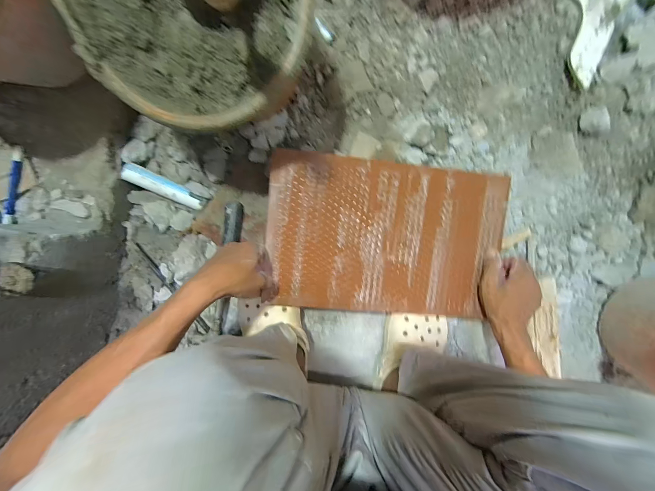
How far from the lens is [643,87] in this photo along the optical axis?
0.466 meters

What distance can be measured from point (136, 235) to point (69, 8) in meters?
0.332

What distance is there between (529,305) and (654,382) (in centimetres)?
20.5

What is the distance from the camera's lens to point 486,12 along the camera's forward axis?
0.451 meters

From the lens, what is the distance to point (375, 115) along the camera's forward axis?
51.8cm

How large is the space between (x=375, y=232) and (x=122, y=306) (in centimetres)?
49.7

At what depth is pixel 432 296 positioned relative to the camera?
1.599 ft

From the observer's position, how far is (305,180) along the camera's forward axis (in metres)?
0.450

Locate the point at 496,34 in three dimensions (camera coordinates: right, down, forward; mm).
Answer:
(274, -342, 458)

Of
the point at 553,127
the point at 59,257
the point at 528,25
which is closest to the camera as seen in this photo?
the point at 59,257

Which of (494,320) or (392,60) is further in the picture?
(392,60)

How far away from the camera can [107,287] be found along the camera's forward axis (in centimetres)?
50.6

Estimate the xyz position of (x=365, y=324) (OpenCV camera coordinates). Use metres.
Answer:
(0.073, 0.152, 0.539)

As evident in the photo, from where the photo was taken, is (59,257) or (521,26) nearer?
(59,257)

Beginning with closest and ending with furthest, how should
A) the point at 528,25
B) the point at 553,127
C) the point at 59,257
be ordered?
the point at 59,257
the point at 528,25
the point at 553,127

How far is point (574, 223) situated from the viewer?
52.1 cm

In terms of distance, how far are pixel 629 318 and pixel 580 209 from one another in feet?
0.640

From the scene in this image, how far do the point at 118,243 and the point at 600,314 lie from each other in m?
0.903

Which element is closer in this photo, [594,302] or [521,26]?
[521,26]

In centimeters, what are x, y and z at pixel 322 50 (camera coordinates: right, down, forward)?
(-0.9, -34.0, 49.3)

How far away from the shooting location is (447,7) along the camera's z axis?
46.0cm

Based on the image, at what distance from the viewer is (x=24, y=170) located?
1.480 feet

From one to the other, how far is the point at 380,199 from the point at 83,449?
0.425m
